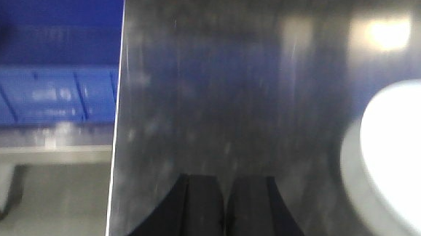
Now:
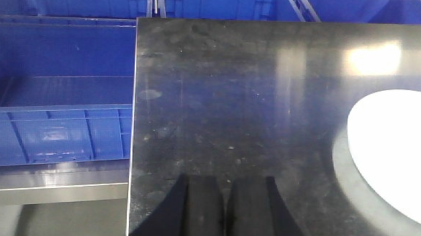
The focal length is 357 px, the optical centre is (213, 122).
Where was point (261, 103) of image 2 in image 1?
[265, 92]
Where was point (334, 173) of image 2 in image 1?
[341, 182]
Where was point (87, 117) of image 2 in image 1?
[76, 78]
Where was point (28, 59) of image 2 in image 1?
[15, 9]
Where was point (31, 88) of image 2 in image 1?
[19, 40]
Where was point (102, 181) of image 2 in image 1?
[94, 147]
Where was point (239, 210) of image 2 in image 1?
on the gripper
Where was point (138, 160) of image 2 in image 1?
[122, 160]
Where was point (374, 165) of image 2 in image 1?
[386, 172]
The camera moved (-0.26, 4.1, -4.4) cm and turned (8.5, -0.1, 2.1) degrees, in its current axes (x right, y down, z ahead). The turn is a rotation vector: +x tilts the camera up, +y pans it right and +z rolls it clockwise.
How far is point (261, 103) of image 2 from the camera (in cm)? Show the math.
Same point in image 1: (265, 92)
Lens distortion: small
Corrected for the turn = (265, 92) rotated by (-8.5, 0.1, -2.1) degrees = (265, 143)
Parallax in y = 143 − 103 = 40 px
Pixels from centre = 143 − 122 = 21 px
Depth = (focal length × move down − pixels from centre × move ahead) / parallax = (357 × 4.1 − 21 × (-4.4)) / 40 = (1463.7 − (-92.4)) / 40 = 1556.1 / 40 = 38.9 cm
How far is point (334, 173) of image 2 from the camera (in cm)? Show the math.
Same point in image 1: (341, 182)
Lens distortion: small
Corrected for the turn = (341, 182) rotated by (-8.5, 0.1, -2.1) degrees = (350, 233)
Parallax in y = 233 − 173 = 60 px
Pixels from centre = 233 − 122 = 111 px
Depth = (focal length × move down − pixels from centre × move ahead) / parallax = (357 × 4.1 − 111 × (-4.4)) / 60 = (1463.7 − (-488.4)) / 60 = 1952.1 / 60 = 32.5 cm
